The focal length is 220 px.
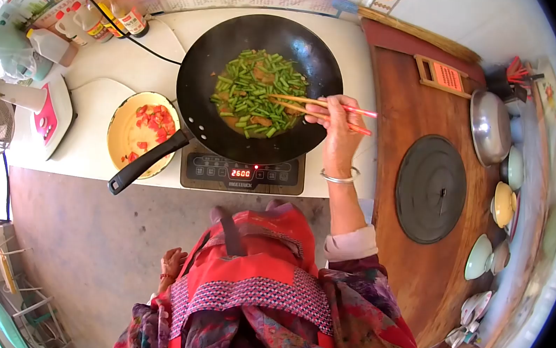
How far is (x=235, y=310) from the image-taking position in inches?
8.22

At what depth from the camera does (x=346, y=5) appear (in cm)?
43.9

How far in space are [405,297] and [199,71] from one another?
0.819 meters

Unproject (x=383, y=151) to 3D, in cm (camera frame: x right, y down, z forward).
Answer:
(26.7, -5.3, 49.5)

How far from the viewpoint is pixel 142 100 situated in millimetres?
490

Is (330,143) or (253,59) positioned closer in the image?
(330,143)

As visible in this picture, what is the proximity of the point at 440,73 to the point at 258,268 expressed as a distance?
715mm

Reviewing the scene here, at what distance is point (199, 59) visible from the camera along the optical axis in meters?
0.382

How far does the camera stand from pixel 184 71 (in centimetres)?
36.5

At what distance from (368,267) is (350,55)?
1.839 ft

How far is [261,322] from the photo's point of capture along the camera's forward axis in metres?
0.175

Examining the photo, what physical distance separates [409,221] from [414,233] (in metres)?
0.047

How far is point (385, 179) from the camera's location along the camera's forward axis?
19.31 inches

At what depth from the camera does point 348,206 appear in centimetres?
31.2

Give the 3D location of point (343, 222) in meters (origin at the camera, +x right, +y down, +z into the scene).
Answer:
(0.103, 0.075, 0.320)

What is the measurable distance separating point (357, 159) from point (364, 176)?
0.050 m

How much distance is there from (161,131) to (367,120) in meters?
0.558

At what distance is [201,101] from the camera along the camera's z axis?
1.304 feet

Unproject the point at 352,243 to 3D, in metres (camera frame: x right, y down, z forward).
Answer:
(0.115, 0.104, 0.303)
